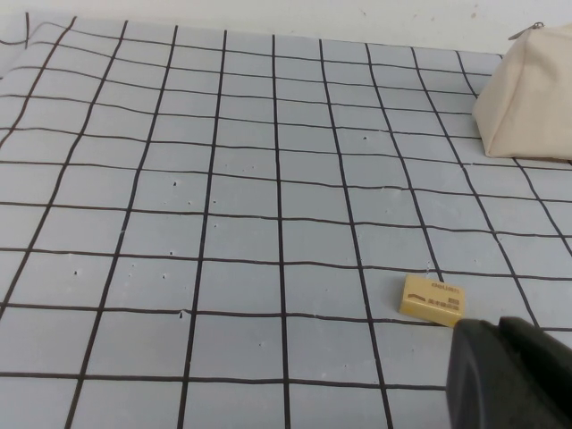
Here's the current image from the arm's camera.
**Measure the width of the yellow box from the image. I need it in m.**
0.022 m

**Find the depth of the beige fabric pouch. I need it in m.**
0.399 m

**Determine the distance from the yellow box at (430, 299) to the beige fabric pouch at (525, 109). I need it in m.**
0.190 m

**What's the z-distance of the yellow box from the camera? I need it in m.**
0.293 m

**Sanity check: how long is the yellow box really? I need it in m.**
0.033 m

